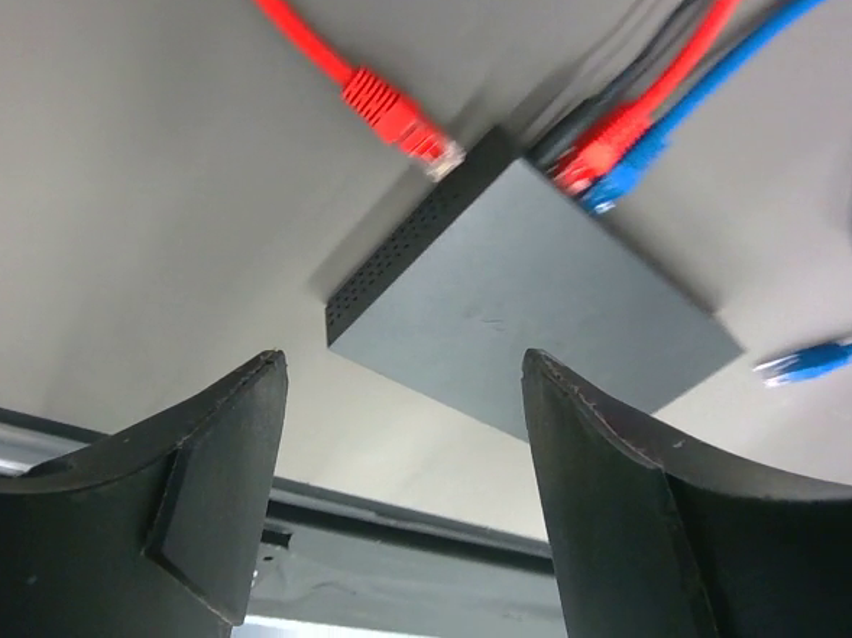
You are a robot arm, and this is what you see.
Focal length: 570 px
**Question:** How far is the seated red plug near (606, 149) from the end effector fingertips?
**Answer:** 10.1 cm

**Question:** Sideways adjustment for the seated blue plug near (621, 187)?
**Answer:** right 7.5 cm

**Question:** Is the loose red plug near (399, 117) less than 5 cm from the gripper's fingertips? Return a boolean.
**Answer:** false

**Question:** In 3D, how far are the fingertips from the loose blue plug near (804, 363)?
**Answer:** 25.9 cm

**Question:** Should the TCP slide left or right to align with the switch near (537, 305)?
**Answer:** right

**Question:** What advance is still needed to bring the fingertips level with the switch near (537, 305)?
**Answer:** 5.4 cm

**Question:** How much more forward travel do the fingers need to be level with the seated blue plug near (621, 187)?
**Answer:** 7.3 cm

